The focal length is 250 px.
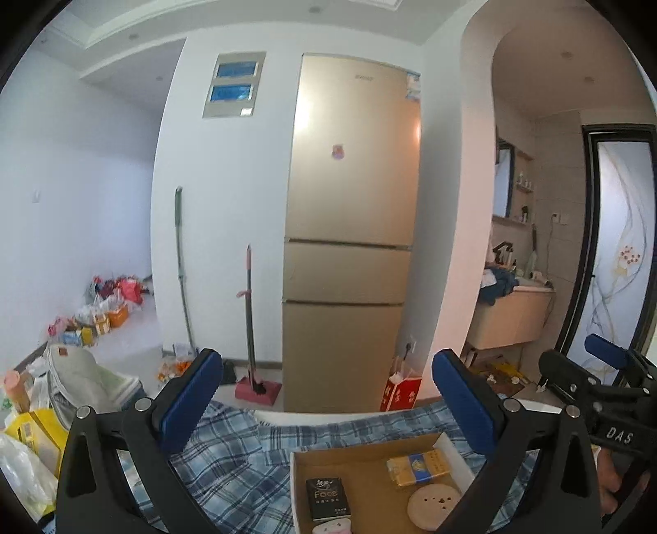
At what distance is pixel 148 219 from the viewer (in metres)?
2.74

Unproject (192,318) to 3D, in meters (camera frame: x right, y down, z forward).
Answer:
(-0.923, 0.285, 1.529)

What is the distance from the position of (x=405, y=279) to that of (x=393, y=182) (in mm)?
411

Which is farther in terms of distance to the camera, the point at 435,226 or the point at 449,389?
the point at 435,226

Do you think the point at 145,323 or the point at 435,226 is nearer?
the point at 435,226

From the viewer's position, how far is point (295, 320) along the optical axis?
1.04 m

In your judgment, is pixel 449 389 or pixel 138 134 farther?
pixel 138 134

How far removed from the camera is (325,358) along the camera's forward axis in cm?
111.1

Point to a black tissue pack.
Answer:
(327, 497)

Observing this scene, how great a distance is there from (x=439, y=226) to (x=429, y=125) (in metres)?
0.68

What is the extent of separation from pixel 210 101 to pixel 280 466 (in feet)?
5.80

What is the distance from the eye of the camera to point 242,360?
1.65 m

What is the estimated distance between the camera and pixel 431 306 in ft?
4.26

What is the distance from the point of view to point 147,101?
193.0 cm

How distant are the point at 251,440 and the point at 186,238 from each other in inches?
54.96

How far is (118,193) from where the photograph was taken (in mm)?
2098

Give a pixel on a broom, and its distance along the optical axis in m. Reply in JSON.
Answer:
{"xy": [249, 328], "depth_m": 1.222}

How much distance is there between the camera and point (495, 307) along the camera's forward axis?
4.017 feet

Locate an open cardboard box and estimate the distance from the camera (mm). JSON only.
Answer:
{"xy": [453, 450], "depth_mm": 285}

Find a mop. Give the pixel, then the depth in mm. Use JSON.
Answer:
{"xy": [181, 271], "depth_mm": 1423}

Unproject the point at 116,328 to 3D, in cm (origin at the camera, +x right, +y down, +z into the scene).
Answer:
(-200.4, 48.8, 172.2)

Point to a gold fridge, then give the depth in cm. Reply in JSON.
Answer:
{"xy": [352, 229], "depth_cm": 97.4}

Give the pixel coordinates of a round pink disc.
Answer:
(434, 502)
